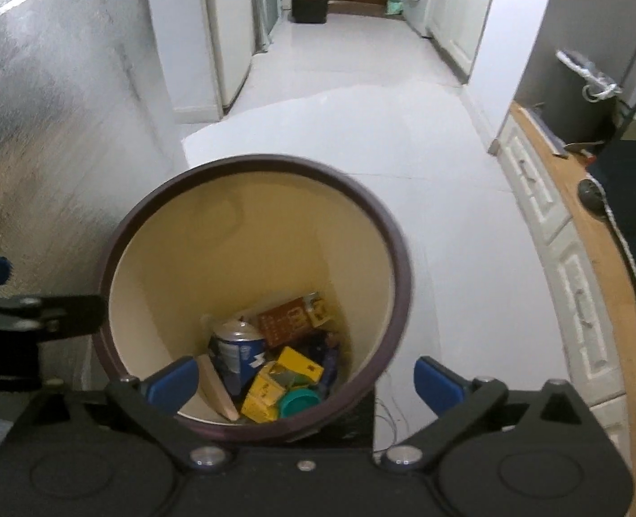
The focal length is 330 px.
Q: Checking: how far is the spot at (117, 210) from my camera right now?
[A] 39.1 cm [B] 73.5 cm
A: A
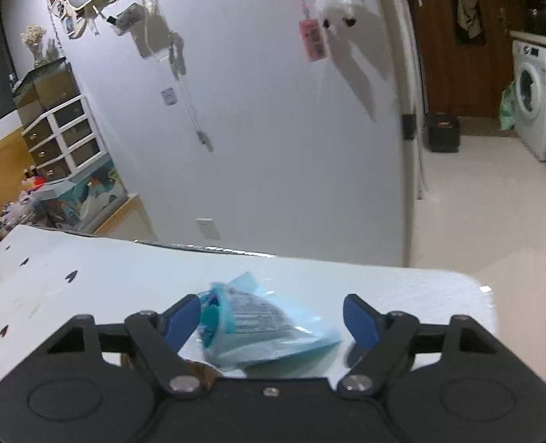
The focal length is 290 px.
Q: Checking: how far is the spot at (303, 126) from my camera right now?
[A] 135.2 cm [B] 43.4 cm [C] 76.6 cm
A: C
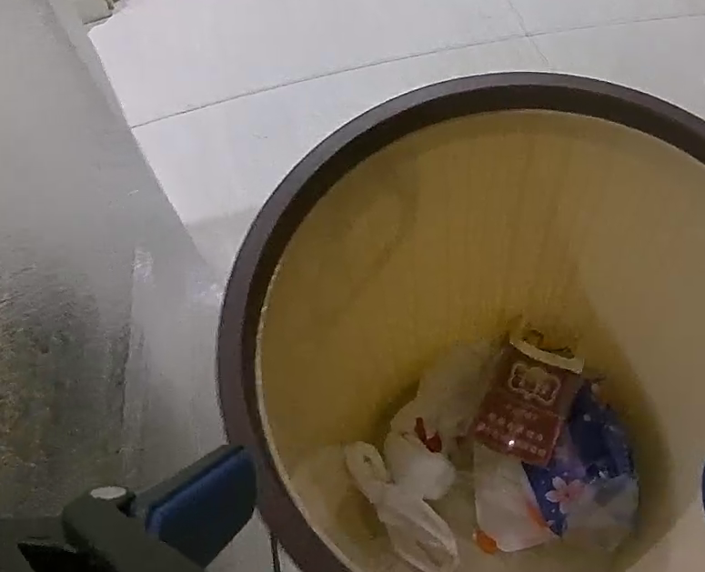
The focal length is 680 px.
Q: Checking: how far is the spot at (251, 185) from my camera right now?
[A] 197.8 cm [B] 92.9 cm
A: B
